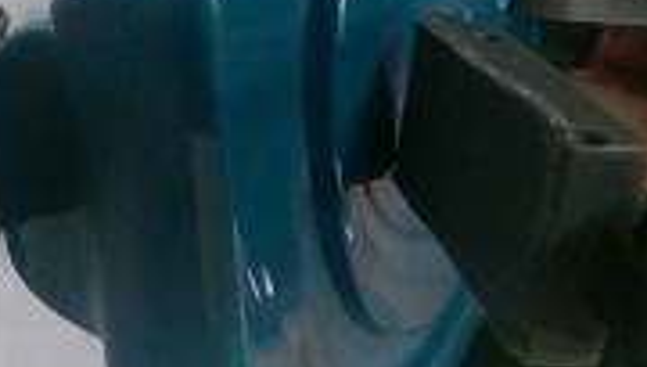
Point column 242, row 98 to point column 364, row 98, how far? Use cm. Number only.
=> 2.7
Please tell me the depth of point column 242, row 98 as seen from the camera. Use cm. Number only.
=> 8.6
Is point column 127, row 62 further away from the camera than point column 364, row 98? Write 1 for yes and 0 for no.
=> 0
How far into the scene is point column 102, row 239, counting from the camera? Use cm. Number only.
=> 9.3
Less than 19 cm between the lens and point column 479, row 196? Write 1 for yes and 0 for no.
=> 1
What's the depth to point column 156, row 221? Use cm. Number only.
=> 8.9
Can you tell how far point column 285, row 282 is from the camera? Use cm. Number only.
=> 10.2
